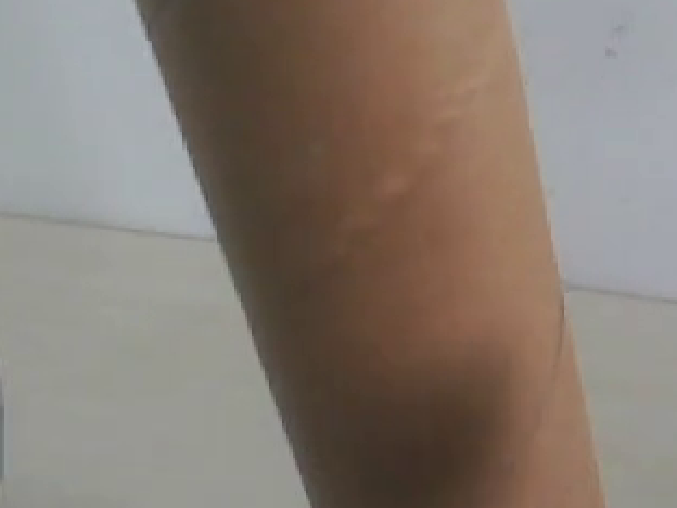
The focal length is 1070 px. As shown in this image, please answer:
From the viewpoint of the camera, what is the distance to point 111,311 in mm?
528

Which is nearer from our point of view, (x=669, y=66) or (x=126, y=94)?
(x=669, y=66)

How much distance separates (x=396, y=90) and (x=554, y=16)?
0.27 meters

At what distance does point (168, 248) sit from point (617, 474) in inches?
11.26

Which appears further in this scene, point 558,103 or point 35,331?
point 35,331

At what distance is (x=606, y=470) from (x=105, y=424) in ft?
0.67

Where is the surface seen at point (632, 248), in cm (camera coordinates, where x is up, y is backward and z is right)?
(0.2, -42.5, 11.8)

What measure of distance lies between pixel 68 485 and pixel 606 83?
307 mm

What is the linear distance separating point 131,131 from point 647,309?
27.3 centimetres

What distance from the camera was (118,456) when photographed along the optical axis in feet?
1.43

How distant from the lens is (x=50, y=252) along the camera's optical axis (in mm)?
596

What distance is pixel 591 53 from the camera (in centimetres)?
38.3

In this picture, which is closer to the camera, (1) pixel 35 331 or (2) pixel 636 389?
(2) pixel 636 389

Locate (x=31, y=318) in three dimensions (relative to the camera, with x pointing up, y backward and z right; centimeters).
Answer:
(-2.9, -54.0, -14.7)

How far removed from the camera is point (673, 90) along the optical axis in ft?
1.23

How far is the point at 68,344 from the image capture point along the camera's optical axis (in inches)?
20.10

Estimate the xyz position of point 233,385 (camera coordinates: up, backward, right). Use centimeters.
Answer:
(-5.3, -45.6, -4.3)

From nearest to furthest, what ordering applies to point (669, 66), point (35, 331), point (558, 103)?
1. point (669, 66)
2. point (558, 103)
3. point (35, 331)

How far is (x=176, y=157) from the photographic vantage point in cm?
54.6

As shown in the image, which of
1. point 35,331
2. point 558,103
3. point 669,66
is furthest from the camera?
point 35,331

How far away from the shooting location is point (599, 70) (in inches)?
15.16

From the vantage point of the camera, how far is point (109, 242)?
59.0 cm
